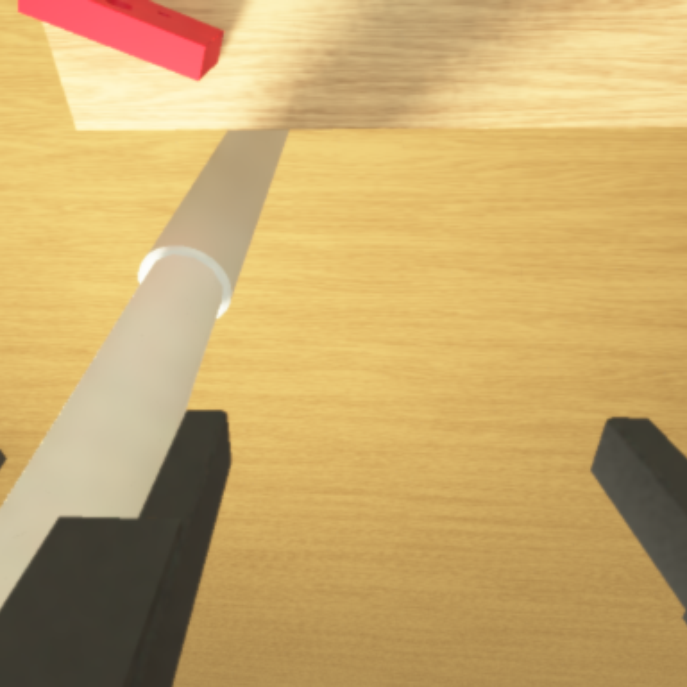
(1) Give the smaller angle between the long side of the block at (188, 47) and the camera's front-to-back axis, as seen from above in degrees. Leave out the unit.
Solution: 71
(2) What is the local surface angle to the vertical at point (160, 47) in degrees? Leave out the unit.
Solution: 90
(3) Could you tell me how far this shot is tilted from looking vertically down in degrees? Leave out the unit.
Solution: 40
